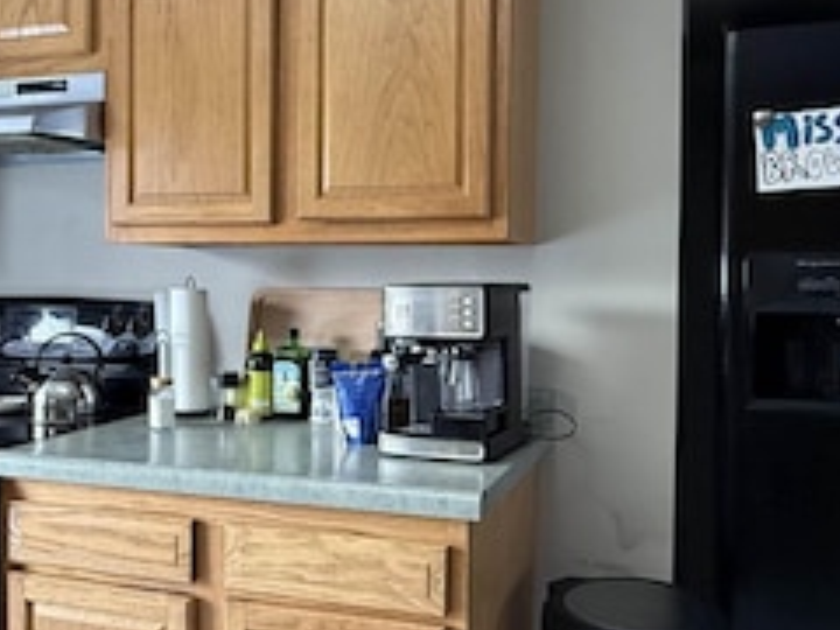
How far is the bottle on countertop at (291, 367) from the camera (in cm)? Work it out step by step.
Opposite edges: (292, 327), (290, 417)
Physical size: about 22.1 cm
Size in pixels = sqrt((292 - 290)^2 + (417 - 327)^2) = 90 px
Focal length: about 890 px
Depth = focal length * physical size / size in pixels = 890 * 22.1 / 90 = 218.5 cm
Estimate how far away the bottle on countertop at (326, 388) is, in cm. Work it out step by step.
Opposite edges: (324, 347), (324, 426)
Physical size: about 18.9 cm
Size in pixels = 426 - 347 = 79 px
Depth = focal length * physical size / size in pixels = 890 * 18.9 / 79 = 212.9 cm
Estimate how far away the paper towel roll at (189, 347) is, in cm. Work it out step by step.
Opposite edges: (187, 278), (196, 417)
Physical size: about 33.9 cm
Size in pixels = sqrt((196 - 187)^2 + (417 - 278)^2) = 139 px
Depth = focal length * physical size / size in pixels = 890 * 33.9 / 139 = 217.1 cm
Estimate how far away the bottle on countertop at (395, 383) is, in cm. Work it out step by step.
Opposite edges: (398, 347), (391, 431)
Physical size: about 17.3 cm
Size in pixels = sqrt((398 - 391)^2 + (431 - 347)^2) = 84 px
Depth = focal length * physical size / size in pixels = 890 * 17.3 / 84 = 183.3 cm
